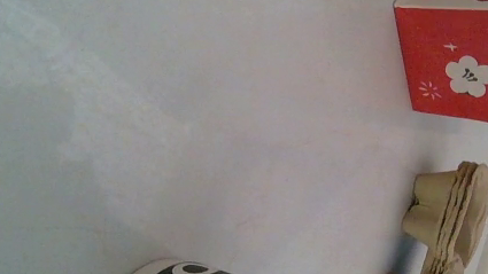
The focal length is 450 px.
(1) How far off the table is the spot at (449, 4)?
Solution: 40 millimeters
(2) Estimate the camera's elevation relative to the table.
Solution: 152 millimeters
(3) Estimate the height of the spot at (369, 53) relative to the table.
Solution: 0 millimeters
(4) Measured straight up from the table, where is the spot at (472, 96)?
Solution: 55 millimeters
